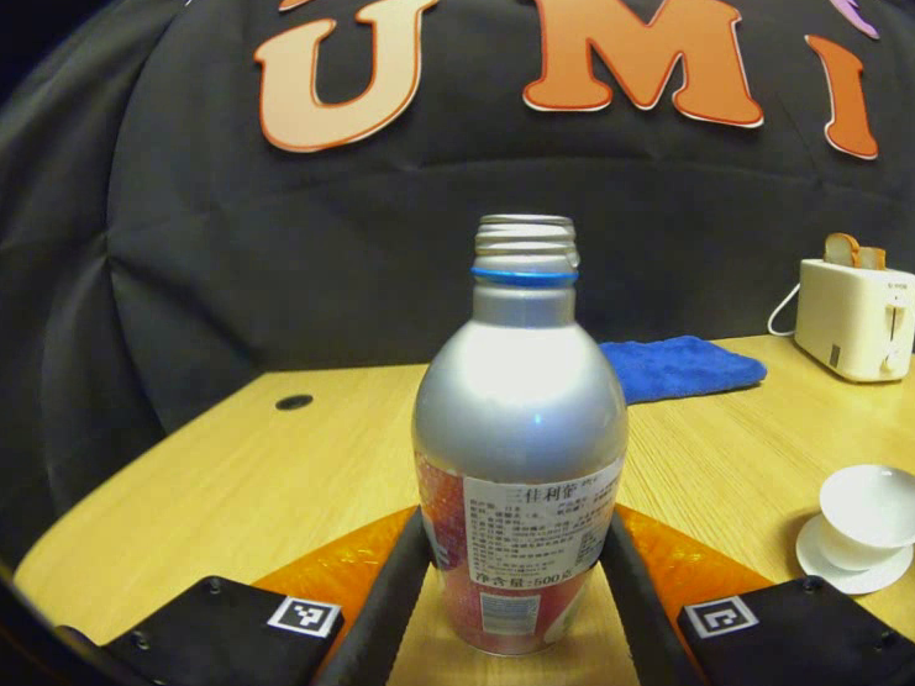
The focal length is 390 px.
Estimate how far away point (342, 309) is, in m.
0.544
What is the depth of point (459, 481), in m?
0.091
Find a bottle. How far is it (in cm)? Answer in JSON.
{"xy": [520, 409], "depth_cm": 8.6}
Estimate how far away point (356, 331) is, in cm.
56.1
